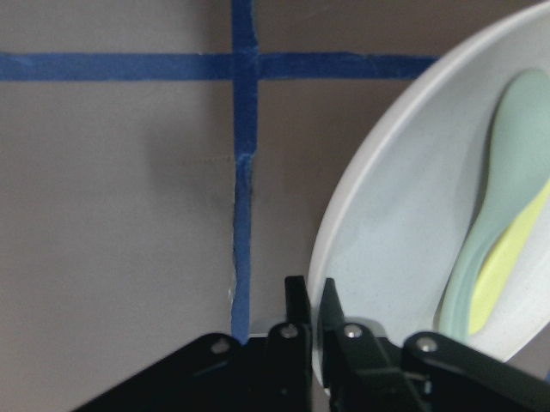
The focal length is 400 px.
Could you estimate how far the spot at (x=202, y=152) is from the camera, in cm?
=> 17.7 centimeters
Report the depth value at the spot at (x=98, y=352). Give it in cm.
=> 21.8 centimeters
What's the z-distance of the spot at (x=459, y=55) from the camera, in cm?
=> 13.3 centimeters
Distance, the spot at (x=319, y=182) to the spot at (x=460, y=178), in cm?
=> 6.2 centimeters
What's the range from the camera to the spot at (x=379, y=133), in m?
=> 0.136 meters
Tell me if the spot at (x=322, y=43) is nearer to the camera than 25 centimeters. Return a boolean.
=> true
